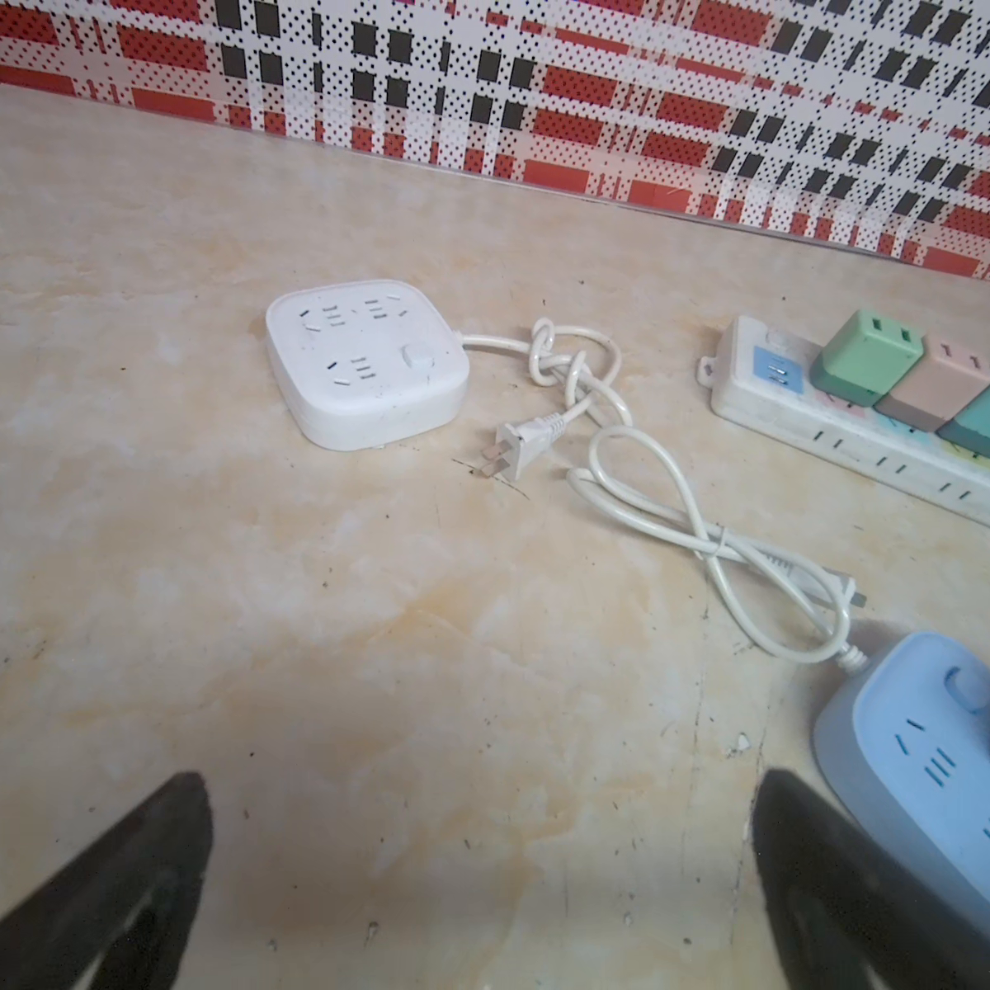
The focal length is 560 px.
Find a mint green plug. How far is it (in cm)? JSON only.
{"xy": [873, 352], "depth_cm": 33.5}
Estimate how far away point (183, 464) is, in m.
0.273
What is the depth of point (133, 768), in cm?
19.7
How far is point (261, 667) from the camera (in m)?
0.225
